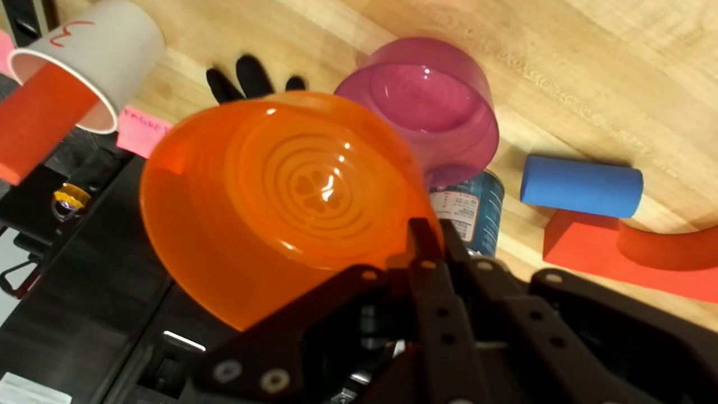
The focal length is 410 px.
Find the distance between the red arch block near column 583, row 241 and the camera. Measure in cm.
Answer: 34.3 cm
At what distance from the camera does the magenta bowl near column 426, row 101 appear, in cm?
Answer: 31.8 cm
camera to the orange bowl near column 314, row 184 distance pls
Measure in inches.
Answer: 7.7 in
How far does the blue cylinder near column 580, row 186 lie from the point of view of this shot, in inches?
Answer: 11.9 in
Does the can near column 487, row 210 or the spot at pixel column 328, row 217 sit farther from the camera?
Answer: the can near column 487, row 210
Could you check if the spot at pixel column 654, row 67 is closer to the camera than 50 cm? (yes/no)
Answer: yes
